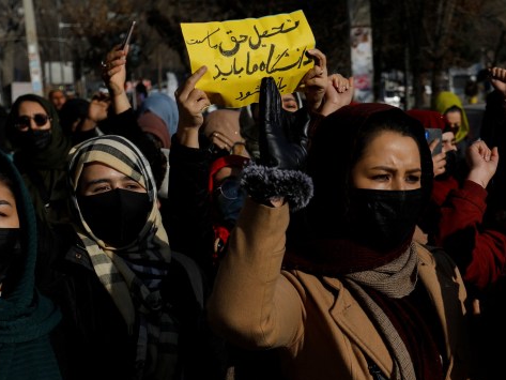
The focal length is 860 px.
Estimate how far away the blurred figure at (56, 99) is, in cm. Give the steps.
Edge pixels: (50, 90), (63, 106)
True span ≈ 30.3 cm
Apparent span = √((63 - 50)² + (106 - 90)²) = 21 px
Depth = focal length × true span / apparent span = 860 × 30.3 / 21 = 1240.9 cm
